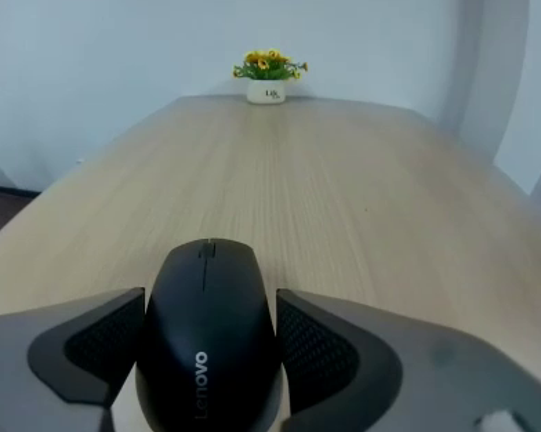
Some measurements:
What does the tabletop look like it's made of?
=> It looks like light-coloured wood or a wood-grain laminate.
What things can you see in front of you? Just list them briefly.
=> computer mouse, table, potted yellow flowers, wall, gripper fingers
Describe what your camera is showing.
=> My gripper's two fingers are around a black Lenovo computer mouse at a light wooden table, with a small white pot of yellow flowers at the far end.
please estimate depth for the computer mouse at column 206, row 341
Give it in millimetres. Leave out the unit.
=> 82
